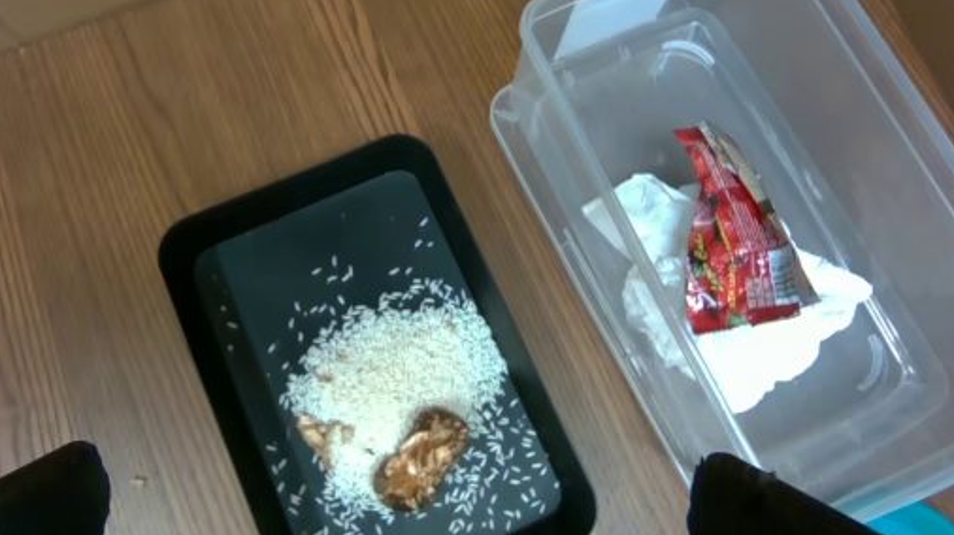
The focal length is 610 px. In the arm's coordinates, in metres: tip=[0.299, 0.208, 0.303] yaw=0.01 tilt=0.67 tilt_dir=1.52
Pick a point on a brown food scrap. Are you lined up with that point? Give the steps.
Brown food scrap: pixel (410, 475)
Spot straight below the gripper: (378, 416)
Gap right in the picture ≈ 0.021 m
Gap up in the picture ≈ -0.035 m
Picture right, in the arm's axes = (cos(yaw), sin(yaw)) = (cos(0.01), sin(0.01)) = (1.000, 0.010)
Picture up, in the arm's axes = (-sin(yaw), cos(yaw)) = (-0.010, 1.000)
Move = gap right * picture right + gap up * picture up = 0.021 * (1.000, 0.010) + (-0.035) * (-0.010, 1.000) = (0.021, -0.035) m
New position = tip + move = (0.299, 0.208) + (0.021, -0.035) = (0.320, 0.173) m
Length of the move = sqrt(0.021^2 + (-0.035)^2) = 0.041 m
Lined up (within 0.02 m)? 0.041 >= 0.02, so no
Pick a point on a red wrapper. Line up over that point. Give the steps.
Red wrapper: pixel (745, 279)
Spot straight below the gripper: (378, 416)
Gap right in the picture ≈ 0.215 m
Gap up in the picture ≈ 0.081 m
Picture right, in the arm's axes = (cos(yaw), sin(yaw)) = (cos(0.01), sin(0.01)) = (1.000, 0.010)
Picture up, in the arm's axes = (-sin(yaw), cos(yaw)) = (-0.010, 1.000)
Move = gap right * picture right + gap up * picture up = 0.215 * (1.000, 0.010) + 0.081 * (-0.010, 1.000) = (0.214, 0.083) m
New position = tip + move = (0.299, 0.208) + (0.214, 0.083) = (0.513, 0.291) m
Length of the move = sqrt(0.214^2 + 0.083^2) = 0.230 m
Lined up to begin with (within 0.02 m)? 0.230 >= 0.02, so no
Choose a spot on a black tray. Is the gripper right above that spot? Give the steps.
Black tray: pixel (347, 211)
Spot straight below the gripper: (378, 416)
Gap right in the picture ≈ -0.023 m
Gap up in the picture ≈ 0.137 m
Picture right, in the arm's axes = (cos(yaw), sin(yaw)) = (cos(0.01), sin(0.01)) = (1.000, 0.010)
Picture up, in the arm's axes = (-sin(yaw), cos(yaw)) = (-0.010, 1.000)
Move = gap right * picture right + gap up * picture up = -0.023 * (1.000, 0.010) + 0.137 * (-0.010, 1.000) = (-0.024, 0.137) m
New position = tip + move = (0.299, 0.208) + (-0.024, 0.137) = (0.275, 0.345) m
Length of the move = sqrt((-0.024)^2 + 0.137^2) = 0.139 m
Lined up (within 0.02 m)? 0.139 >= 0.02, so no
